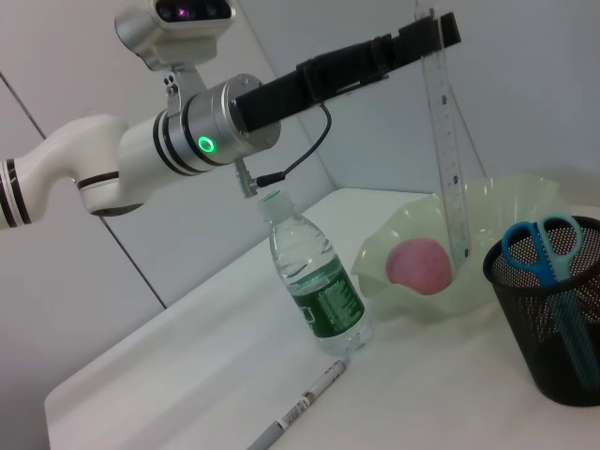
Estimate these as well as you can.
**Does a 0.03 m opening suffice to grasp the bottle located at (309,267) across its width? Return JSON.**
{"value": false}

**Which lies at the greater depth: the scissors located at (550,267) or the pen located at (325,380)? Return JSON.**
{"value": "pen"}

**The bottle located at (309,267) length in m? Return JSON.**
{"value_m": 0.176}

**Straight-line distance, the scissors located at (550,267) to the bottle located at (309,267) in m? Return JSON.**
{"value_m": 0.215}

